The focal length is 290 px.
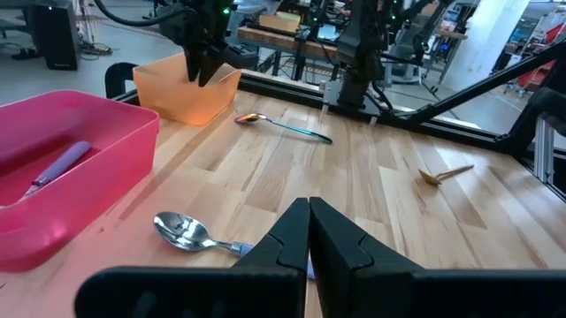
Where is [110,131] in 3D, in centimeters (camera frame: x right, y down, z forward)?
(-20.7, -3.6, 33.9)

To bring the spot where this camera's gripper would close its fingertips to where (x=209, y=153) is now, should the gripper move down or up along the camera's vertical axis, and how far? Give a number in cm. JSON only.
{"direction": "up", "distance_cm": 3.0}

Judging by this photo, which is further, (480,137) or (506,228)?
(480,137)

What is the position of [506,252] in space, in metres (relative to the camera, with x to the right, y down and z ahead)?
(0.257, 0.106, 0.328)

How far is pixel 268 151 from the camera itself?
0.43 m

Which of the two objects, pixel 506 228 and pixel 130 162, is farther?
pixel 506 228

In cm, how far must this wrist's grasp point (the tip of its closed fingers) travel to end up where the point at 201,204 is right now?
21.9

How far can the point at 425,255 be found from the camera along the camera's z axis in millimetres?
300

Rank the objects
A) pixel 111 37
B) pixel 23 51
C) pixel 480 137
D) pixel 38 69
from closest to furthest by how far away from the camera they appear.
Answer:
pixel 480 137 → pixel 38 69 → pixel 23 51 → pixel 111 37

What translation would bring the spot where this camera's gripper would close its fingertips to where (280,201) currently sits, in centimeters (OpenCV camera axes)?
(-1.5, 2.8, 22.3)

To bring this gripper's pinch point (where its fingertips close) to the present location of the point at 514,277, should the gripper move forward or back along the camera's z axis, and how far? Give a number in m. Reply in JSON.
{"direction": "back", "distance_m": 0.074}

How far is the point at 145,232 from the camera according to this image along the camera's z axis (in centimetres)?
25.8

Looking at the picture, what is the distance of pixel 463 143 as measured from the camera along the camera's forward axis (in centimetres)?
61.9

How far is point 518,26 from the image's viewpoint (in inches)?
173.26

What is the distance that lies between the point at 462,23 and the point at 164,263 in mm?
5758

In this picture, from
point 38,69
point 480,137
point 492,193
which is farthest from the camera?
point 38,69

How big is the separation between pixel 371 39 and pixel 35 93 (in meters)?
3.02

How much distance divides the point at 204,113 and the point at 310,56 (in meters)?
1.32

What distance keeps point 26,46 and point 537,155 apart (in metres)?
4.58

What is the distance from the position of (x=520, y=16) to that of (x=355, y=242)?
229.89 inches

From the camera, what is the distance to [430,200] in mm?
397

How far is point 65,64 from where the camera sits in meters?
3.06

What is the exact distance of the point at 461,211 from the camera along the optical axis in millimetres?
385

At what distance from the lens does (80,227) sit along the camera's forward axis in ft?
0.80

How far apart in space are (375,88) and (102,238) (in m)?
0.56

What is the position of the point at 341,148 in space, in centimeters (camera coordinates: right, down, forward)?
(9.6, -2.1, 48.6)
